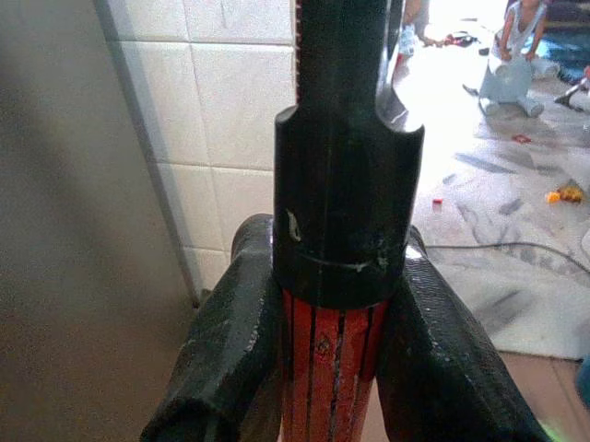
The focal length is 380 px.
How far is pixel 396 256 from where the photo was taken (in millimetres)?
63

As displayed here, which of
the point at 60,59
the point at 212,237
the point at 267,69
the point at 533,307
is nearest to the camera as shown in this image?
the point at 60,59

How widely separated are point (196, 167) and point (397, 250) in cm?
76.4

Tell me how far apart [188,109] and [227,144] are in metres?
0.10

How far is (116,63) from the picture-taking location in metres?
0.67

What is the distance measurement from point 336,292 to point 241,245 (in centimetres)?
2.9

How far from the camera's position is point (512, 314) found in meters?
1.08

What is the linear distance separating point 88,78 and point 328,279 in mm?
584

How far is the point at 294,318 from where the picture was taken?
68 mm

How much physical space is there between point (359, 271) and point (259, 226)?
0.03m

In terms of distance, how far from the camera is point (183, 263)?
0.98 metres

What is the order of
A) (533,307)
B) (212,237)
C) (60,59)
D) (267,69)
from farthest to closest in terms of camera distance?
(533,307)
(212,237)
(267,69)
(60,59)

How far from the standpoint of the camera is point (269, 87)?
64.9 centimetres

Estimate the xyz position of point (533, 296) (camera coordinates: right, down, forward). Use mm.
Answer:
(710, 238, 1131)

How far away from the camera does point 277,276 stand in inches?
2.68

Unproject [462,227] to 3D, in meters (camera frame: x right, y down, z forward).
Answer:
(0.607, 0.039, 1.389)

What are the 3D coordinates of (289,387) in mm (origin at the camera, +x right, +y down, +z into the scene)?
(-2, 36, 80)

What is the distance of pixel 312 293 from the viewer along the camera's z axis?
0.208 feet

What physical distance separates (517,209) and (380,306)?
64.30 inches

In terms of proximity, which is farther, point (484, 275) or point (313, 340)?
point (484, 275)

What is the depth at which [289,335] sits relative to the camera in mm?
71

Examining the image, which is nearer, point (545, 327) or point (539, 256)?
point (545, 327)
